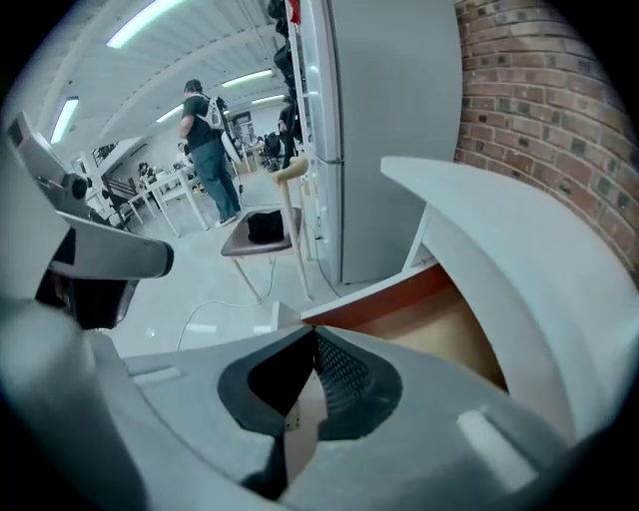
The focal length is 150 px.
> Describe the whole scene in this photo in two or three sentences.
A wide-angle wrist camera looks past a gripper with dark, textured fingers toward an open drawer in a white piece of furniture. Behind it are a chair with a black item on its seat, a tall grey cabinet or fridge, and a brick wall. Farther back, people and white tables can be seen in a bright room with long ceiling lights.
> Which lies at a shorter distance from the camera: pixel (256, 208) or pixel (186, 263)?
Pixel (186, 263)
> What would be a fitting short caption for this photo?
A robot gripper's view of a busy workspace
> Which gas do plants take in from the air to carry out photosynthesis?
Carbon dioxide
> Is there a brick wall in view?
Yes, on the right
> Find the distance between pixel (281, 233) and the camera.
Approximately 62.6 cm
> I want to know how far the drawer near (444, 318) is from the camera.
Approximately 20.4 cm
